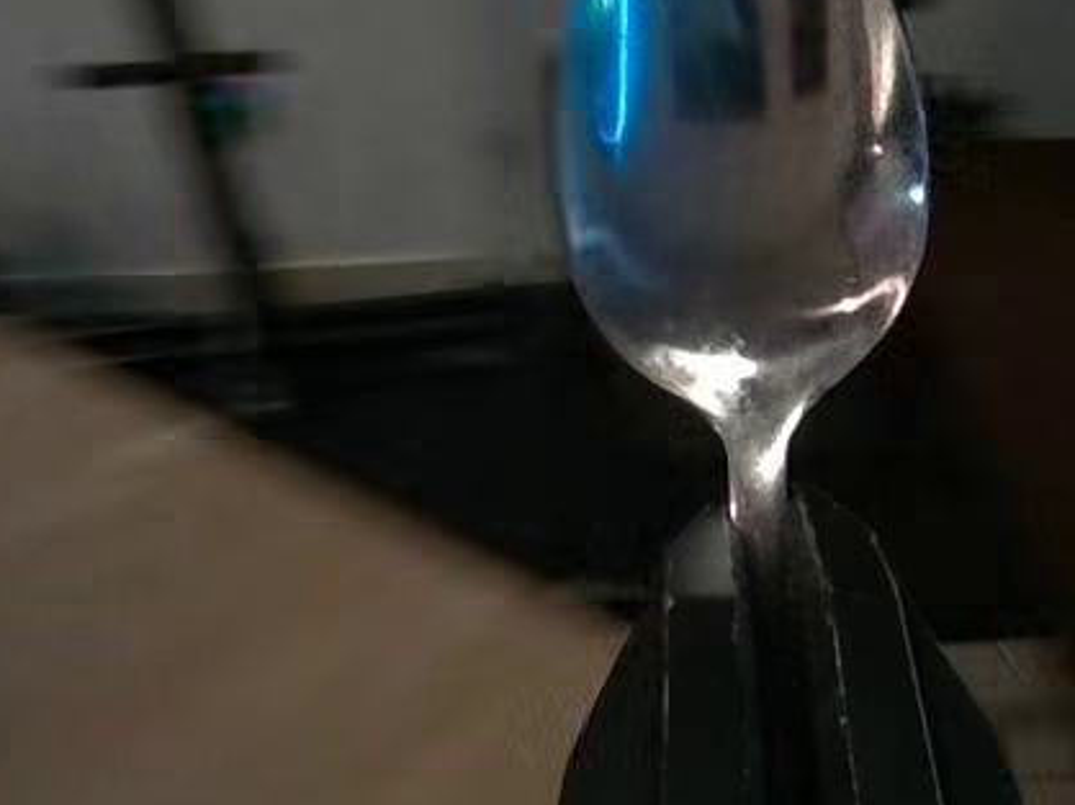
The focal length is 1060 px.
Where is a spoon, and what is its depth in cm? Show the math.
Pixel: (747, 168)
Opposite edges: (564, 199), (927, 199)
Size in the image = 927 - 564 = 363 px
True size ~ 4.1 cm
Depth = focal length * true size / size in the image = 1060 * 4.1 / 363 = 12.0 cm
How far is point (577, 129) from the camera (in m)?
0.122
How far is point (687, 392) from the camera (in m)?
0.118
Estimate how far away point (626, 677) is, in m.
0.080
